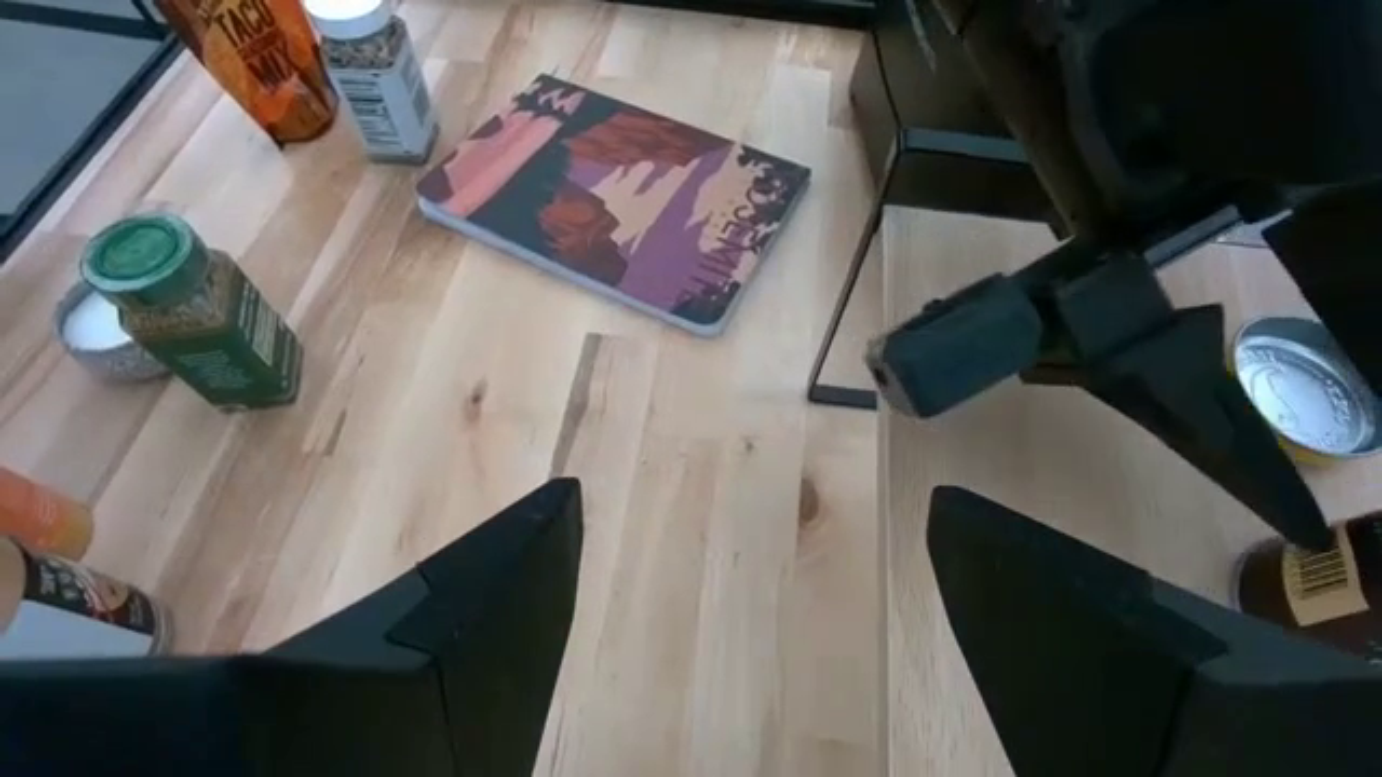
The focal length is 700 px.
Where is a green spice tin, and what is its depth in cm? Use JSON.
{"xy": [199, 316], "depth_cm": 31.3}
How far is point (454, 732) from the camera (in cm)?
6.2
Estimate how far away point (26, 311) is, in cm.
40.8
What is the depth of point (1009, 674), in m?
0.084
